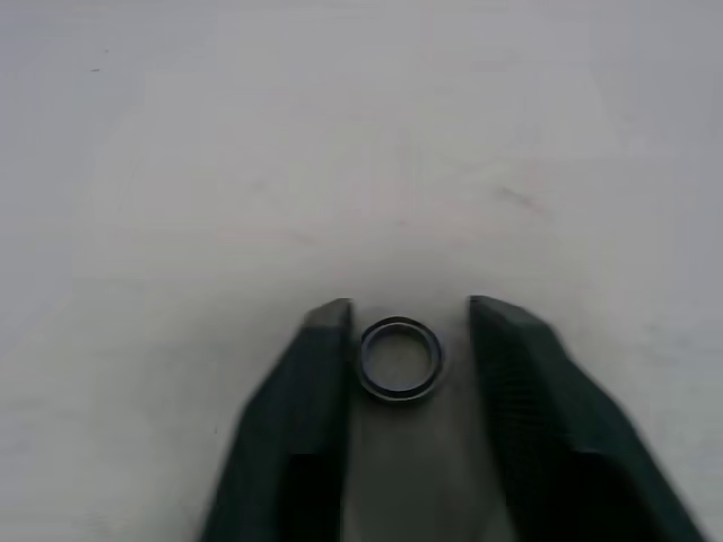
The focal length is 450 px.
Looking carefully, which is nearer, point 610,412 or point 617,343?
point 610,412

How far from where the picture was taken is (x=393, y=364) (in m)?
0.10

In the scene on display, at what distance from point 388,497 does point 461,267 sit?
0.06 m

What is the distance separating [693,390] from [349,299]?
77mm

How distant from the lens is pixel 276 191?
0.415 feet

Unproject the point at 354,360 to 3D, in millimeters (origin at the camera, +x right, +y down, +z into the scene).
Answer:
(-1, 20, 101)

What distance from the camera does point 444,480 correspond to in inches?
3.28

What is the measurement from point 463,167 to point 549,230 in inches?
1.19

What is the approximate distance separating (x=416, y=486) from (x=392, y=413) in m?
0.01

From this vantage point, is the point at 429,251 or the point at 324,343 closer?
the point at 324,343

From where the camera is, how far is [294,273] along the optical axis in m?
0.11

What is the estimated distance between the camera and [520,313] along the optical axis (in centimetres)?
8.6

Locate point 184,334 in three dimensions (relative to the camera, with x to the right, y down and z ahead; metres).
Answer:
(-0.041, 0.015, 0.104)

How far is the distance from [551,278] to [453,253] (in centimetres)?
2.5

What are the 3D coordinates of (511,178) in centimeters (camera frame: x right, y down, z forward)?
(4.3, -2.6, 12.6)

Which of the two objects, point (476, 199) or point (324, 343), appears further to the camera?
point (476, 199)

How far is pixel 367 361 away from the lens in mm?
101

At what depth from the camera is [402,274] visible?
109 millimetres

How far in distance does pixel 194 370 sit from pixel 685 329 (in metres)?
0.11

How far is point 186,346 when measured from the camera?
10.2cm

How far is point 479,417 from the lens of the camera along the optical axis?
0.09m
